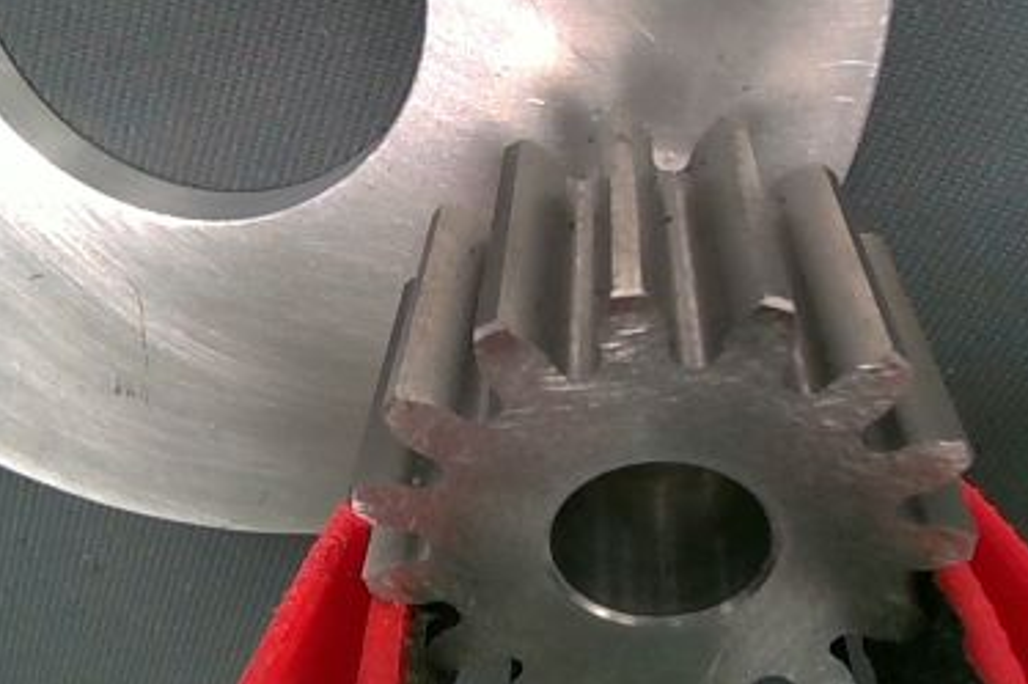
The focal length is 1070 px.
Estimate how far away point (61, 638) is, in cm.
15.2
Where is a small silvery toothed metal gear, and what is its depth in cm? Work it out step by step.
Pixel: (669, 454)
Edge pixels: (360, 464), (948, 402)
Span in pixels = √((948 - 360)² + (464 - 402)²) = 591 px
Actual span ≈ 3.9 cm
Distance from the camera = focal length × actual span / span in pixels = 1070 × 3.9 / 591 = 7.1 cm
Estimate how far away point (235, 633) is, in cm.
14.8
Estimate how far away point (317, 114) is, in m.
0.111
